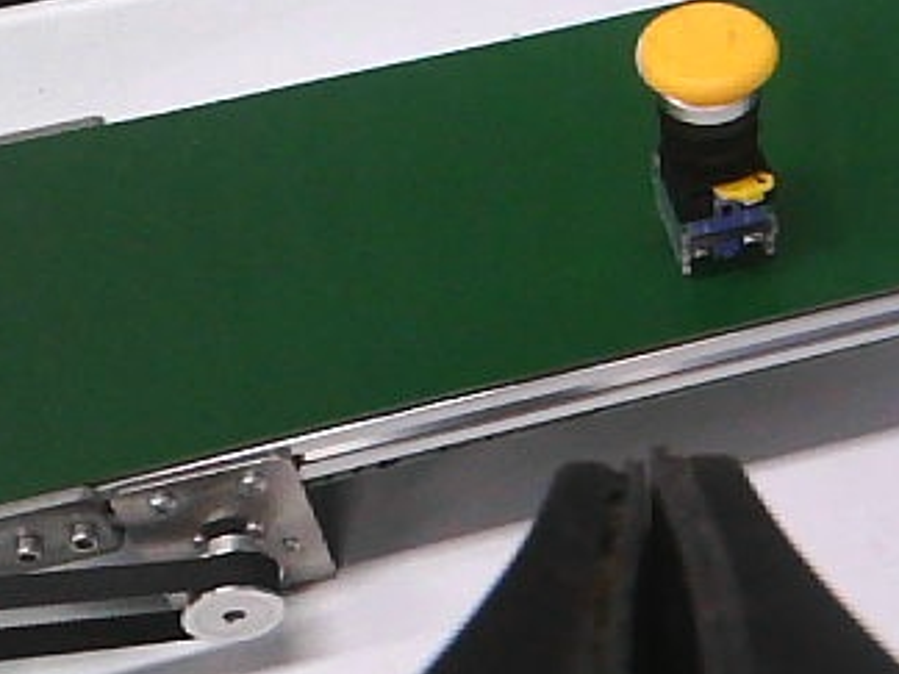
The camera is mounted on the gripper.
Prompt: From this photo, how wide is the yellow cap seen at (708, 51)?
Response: Roughly 0.037m

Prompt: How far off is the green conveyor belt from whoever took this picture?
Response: Roughly 0.415m

